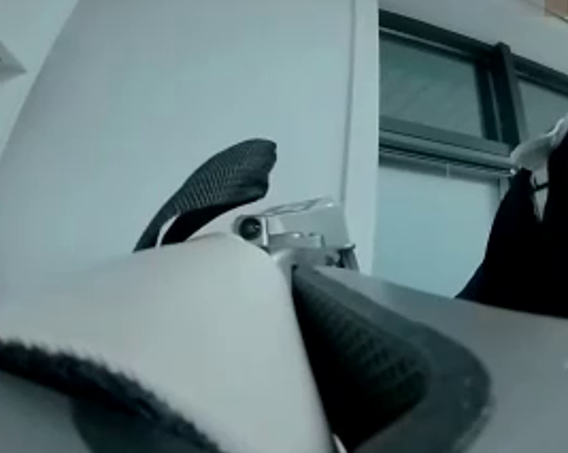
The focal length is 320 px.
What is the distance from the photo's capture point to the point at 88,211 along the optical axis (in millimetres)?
800

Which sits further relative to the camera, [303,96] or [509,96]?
[509,96]

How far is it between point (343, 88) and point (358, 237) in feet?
1.566

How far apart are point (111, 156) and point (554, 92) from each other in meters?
2.557

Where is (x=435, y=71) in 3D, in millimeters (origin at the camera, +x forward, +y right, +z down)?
(1527, 852, -805)

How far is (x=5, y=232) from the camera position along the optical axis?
749 mm

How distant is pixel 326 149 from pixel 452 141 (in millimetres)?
711

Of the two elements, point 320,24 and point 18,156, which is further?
point 320,24

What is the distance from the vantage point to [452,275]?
132.4cm

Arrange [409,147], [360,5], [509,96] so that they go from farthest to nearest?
1. [509,96]
2. [409,147]
3. [360,5]

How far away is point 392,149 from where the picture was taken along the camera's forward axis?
1.257m

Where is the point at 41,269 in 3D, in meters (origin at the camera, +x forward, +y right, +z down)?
(0.768, -0.632, 0.153)

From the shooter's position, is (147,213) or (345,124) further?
(345,124)

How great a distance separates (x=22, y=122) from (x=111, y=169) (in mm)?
336

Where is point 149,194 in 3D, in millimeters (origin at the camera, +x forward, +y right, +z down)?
(834, -359, -72)

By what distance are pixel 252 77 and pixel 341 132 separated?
0.331 metres

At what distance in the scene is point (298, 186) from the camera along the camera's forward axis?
91.2 cm

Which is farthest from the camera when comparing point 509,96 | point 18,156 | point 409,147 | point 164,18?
point 509,96

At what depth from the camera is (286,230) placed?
0.247 meters

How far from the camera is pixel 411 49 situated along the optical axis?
1504mm

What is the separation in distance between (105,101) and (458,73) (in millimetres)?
1791

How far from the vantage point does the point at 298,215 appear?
0.809 feet

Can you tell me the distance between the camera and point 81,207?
79.7 centimetres
